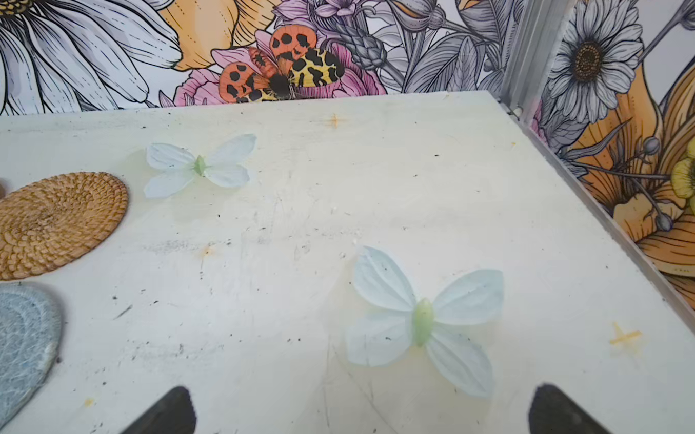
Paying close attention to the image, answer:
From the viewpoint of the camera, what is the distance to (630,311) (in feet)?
0.717

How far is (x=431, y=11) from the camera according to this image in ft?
1.293

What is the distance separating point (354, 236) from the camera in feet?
0.871

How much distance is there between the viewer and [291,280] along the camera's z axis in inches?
9.36

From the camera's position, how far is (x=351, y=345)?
206 mm

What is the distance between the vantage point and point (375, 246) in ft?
0.846

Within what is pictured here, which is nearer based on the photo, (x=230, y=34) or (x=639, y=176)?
(x=639, y=176)

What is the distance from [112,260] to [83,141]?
0.580ft

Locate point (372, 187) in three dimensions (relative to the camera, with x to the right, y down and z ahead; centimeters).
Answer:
(2.3, -2.4, 30.5)

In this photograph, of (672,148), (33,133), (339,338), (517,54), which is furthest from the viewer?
(517,54)

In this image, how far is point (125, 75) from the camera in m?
0.406

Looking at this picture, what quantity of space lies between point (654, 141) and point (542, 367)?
234 millimetres

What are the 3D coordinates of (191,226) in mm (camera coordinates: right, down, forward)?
(-121, 7, 274)

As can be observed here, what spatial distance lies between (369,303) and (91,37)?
0.399 meters

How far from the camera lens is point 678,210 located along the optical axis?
10.86 inches

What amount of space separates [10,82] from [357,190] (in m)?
0.415

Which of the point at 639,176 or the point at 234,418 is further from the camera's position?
the point at 639,176

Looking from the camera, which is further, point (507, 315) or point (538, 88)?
point (538, 88)

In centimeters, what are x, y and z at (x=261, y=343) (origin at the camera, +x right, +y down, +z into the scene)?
(-5.0, 7.0, 20.8)

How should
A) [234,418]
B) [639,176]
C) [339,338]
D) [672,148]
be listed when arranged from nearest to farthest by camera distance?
[234,418]
[339,338]
[672,148]
[639,176]

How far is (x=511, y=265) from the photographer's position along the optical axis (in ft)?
0.803

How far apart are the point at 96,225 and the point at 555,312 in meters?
0.332

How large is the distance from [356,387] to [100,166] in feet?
0.993
